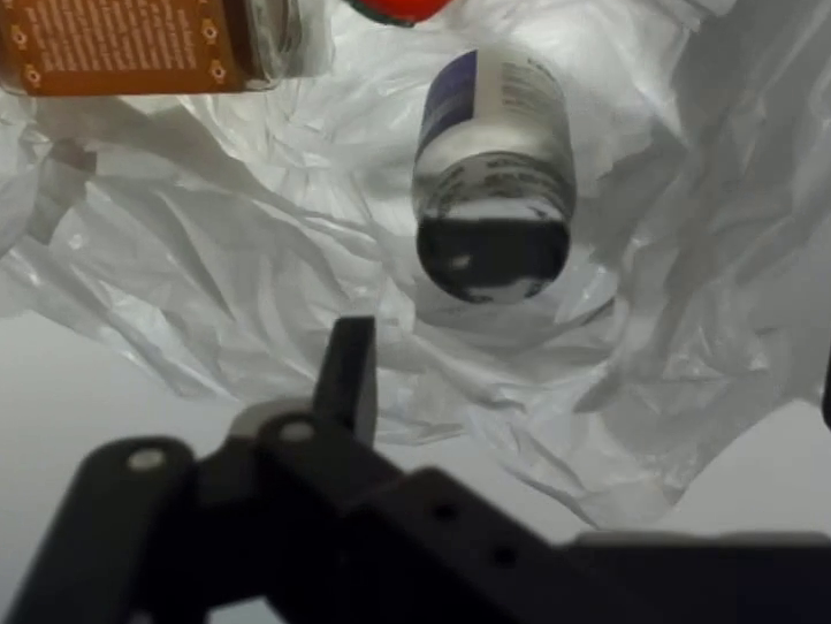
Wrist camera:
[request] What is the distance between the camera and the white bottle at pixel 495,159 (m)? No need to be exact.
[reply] Approximately 0.21 m.
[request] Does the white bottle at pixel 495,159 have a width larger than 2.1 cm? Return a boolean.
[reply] True
